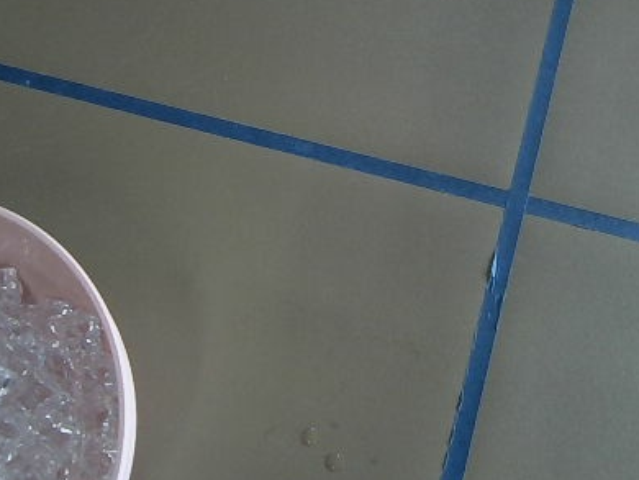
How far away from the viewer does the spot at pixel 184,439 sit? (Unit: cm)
38.8 cm
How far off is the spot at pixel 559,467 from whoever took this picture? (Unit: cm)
37.3 cm
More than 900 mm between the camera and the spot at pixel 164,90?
nope
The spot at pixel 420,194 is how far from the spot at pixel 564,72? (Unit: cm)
11.0 cm
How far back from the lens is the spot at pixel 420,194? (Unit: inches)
16.2 in
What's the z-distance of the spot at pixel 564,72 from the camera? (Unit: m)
0.425 m
